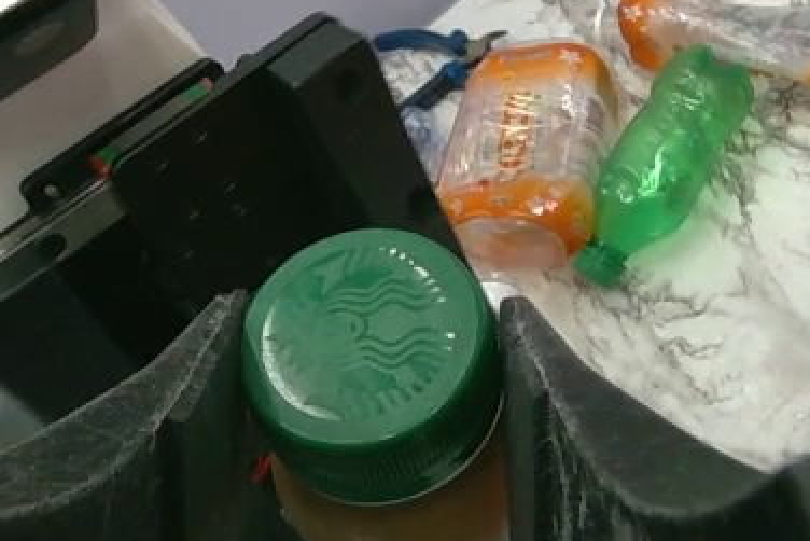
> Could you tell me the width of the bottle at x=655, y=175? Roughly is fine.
Close to 2 inches.
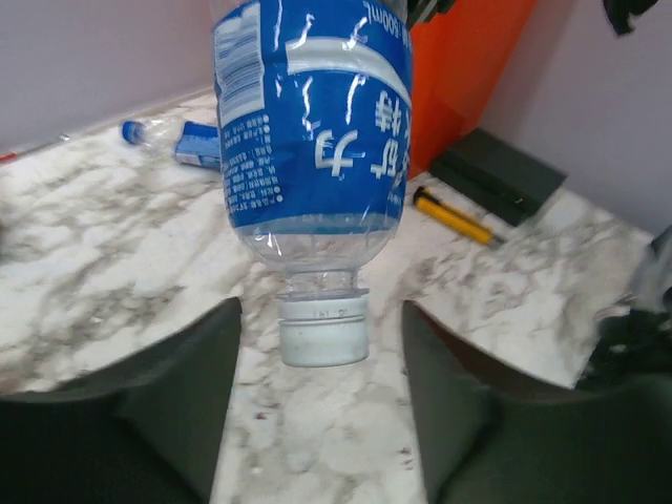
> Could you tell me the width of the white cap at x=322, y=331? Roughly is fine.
Close to 1 inch.
